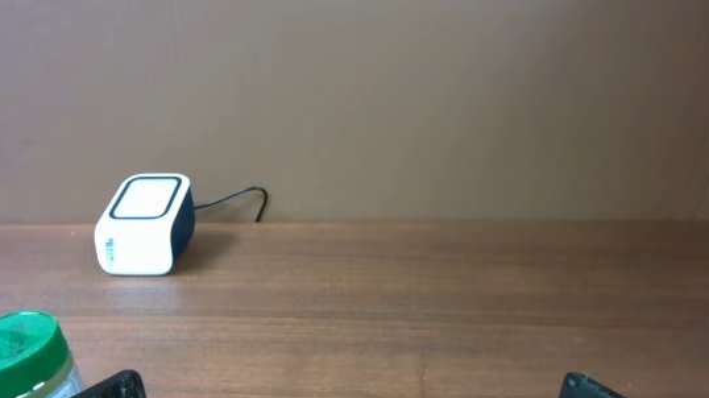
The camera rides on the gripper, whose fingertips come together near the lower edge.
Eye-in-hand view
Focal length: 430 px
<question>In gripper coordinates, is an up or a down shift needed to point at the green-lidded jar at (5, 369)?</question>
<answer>Go down.</answer>
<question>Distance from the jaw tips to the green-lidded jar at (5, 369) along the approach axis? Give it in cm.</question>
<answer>12.1 cm ahead.</answer>
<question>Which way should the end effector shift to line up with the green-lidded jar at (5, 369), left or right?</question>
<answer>Looks like left.</answer>
